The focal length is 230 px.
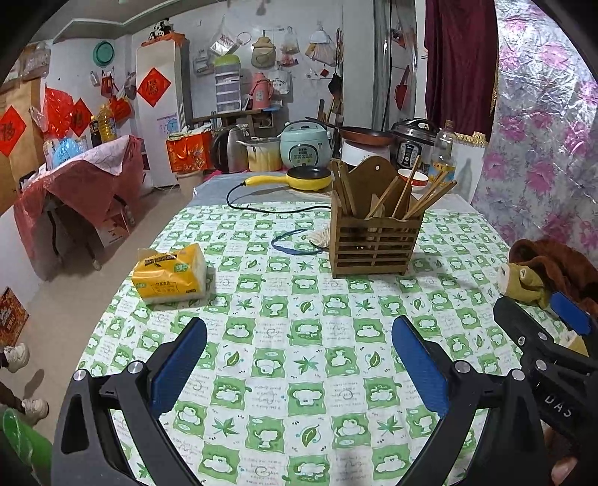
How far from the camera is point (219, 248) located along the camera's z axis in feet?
1.507

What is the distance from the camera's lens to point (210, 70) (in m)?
1.698

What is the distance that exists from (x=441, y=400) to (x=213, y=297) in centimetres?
36.1

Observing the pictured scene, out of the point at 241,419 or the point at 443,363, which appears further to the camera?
the point at 241,419

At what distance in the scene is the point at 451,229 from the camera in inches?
20.58

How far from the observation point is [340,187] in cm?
28.8

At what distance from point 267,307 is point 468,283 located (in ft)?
1.261

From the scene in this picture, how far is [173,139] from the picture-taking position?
1552 mm

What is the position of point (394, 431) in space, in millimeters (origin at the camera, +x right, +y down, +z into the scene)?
(107, 202, 189)

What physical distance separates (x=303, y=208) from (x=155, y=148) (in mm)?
2302

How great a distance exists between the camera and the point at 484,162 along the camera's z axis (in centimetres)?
58.1

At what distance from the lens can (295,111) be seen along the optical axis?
2068 millimetres

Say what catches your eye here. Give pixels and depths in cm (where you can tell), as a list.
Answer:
- blue cable (295, 242)
- green-checked tablecloth (284, 337): 30.4 cm
- slatted wooden utensil holder (374, 242): 35.6 cm
- yellow pan (310, 175): 71.2 cm
- yellow tissue pack (170, 274): 32.0 cm

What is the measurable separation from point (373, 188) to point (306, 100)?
7.249 ft

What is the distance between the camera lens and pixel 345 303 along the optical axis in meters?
0.350

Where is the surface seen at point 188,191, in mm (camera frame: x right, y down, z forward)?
(-982, -559, 1800)

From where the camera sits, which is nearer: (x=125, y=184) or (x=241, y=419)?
(x=241, y=419)
